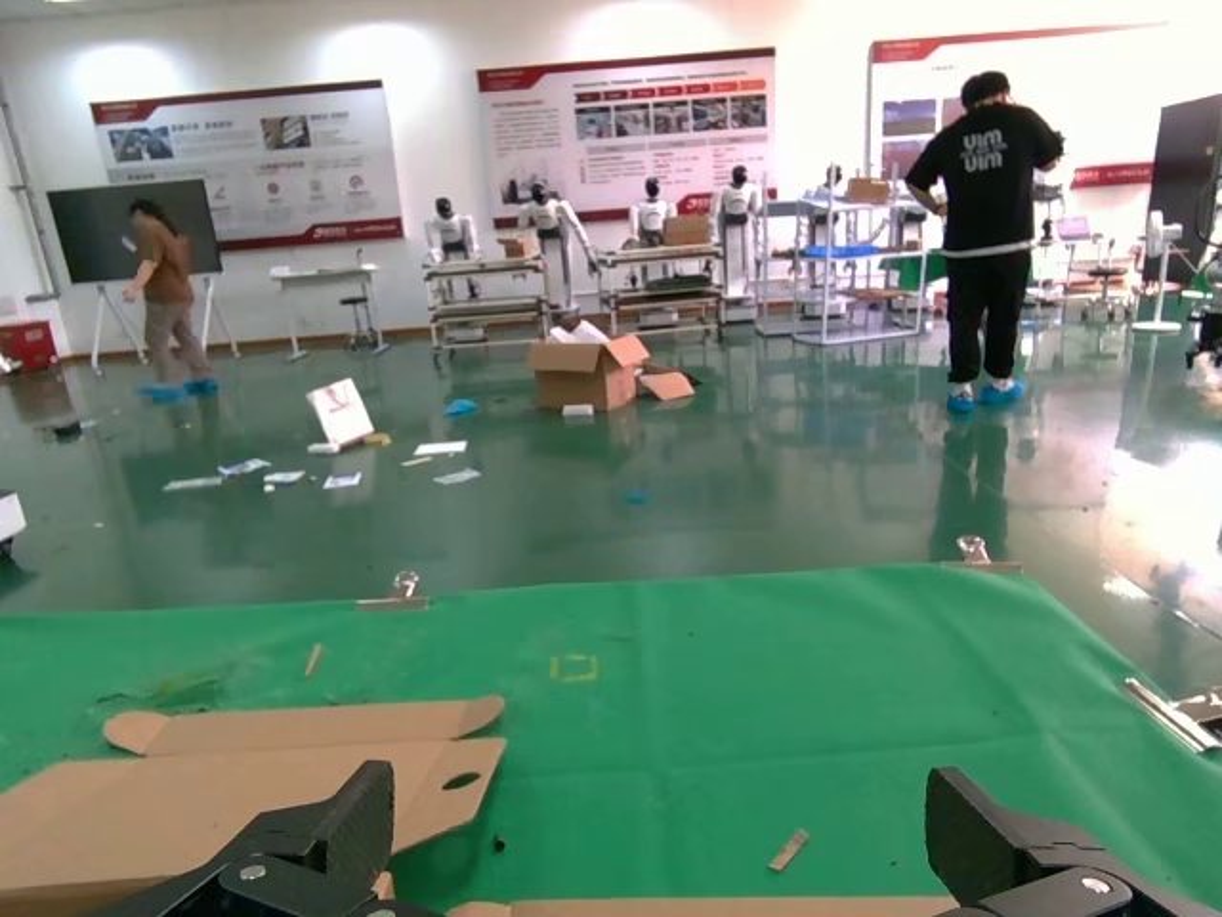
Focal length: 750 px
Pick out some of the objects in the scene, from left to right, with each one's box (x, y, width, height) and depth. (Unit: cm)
1. open cardboard box: [0, 697, 506, 220]; 43.1 cm
2. red box: [0, 321, 59, 50]; 643.3 cm
3. black television screen: [48, 180, 173, 105]; 626.8 cm
4. wall poster board: [92, 80, 311, 170]; 623.0 cm
5. white desk: [269, 262, 117, 99]; 651.9 cm
6. black stool: [340, 296, 38, 56]; 686.6 cm
7. metal binder clip: [357, 571, 73, 40]; 79.2 cm
8. metal rack cart: [424, 256, 124, 103]; 668.9 cm
9. white humanoid robot: [426, 197, 57, 103]; 641.1 cm
10. wall poster board: [477, 50, 298, 175]; 617.3 cm
11. white humanoid robot: [517, 181, 81, 128]; 640.6 cm
12. open cardboard box: [527, 334, 166, 77]; 423.5 cm
13. metal rack cart: [598, 245, 126, 91]; 664.9 cm
14. white humanoid robot: [630, 178, 44, 105]; 637.6 cm
15. white humanoid robot: [710, 166, 50, 134]; 638.3 cm
16. metal rack cart: [792, 181, 138, 165]; 662.0 cm
17. wall poster board: [865, 25, 298, 162]; 575.5 cm

